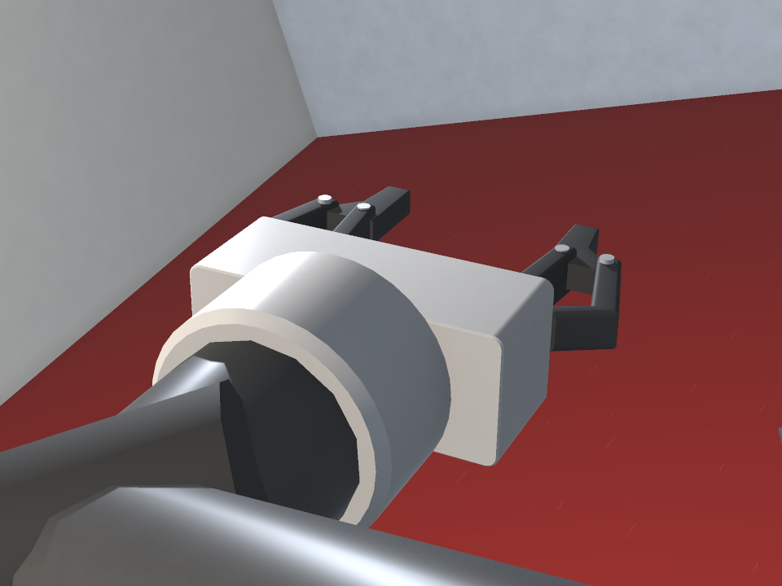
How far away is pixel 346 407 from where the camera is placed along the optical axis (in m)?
0.353

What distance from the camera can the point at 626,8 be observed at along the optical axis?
134.77 inches

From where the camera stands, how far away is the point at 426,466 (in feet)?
7.571

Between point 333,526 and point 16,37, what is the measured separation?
118.64 inches

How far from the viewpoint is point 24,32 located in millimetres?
3097

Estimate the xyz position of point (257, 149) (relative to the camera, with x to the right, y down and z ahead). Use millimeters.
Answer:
(-357, -383, 3799)

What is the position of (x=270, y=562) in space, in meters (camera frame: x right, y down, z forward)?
(-0.018, 0.041, 0.218)

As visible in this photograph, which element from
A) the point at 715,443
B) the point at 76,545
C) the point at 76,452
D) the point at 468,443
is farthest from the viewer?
the point at 715,443

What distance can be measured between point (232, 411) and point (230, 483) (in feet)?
0.110

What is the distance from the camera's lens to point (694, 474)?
2.078 m

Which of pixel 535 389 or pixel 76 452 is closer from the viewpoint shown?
pixel 76 452

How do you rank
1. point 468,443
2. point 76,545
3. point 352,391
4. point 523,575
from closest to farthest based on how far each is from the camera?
point 523,575
point 76,545
point 352,391
point 468,443

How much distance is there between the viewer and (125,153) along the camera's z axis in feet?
11.027

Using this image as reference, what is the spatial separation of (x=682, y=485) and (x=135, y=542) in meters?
1.886

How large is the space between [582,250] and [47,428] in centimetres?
251.1

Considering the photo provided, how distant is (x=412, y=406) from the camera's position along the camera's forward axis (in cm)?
36.7

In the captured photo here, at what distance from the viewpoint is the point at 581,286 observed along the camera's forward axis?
0.455 metres

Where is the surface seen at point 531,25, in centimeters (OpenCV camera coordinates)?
(35.1, -66.9, 356.1)

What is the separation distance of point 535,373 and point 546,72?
128.72 inches

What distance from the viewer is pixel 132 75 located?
3.388 m

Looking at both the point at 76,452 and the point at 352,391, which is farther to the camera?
the point at 352,391

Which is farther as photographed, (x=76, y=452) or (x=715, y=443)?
(x=715, y=443)

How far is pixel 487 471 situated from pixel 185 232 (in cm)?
151.7
